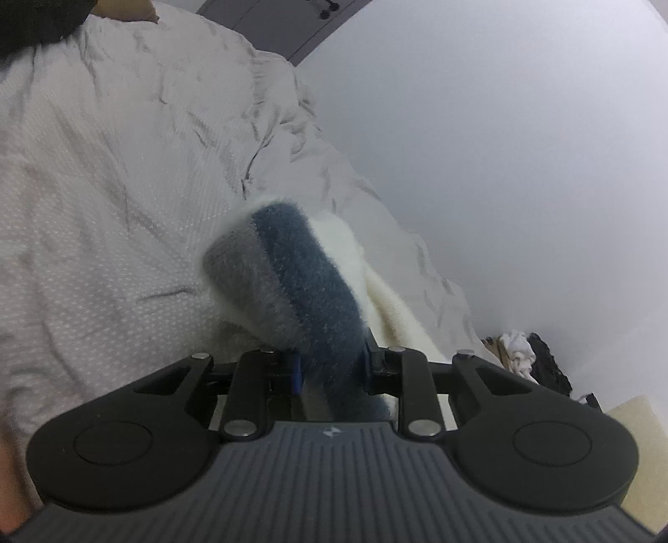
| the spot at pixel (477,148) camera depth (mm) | 1108 |
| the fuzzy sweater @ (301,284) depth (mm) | 108 |
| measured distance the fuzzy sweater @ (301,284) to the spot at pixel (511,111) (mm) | 1317 |
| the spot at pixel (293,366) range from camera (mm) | 98 |
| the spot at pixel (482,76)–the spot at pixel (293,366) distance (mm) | 1374 |
